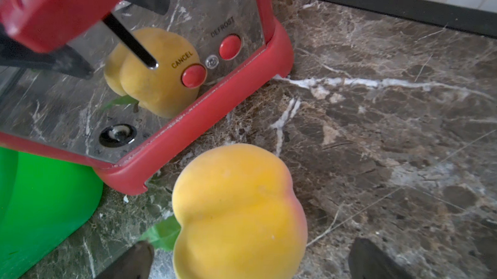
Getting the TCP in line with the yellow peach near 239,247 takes 0.6 cm left and 0.1 cm up.
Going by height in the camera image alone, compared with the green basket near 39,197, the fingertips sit lower.
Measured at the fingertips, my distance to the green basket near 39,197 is 16.0 cm.
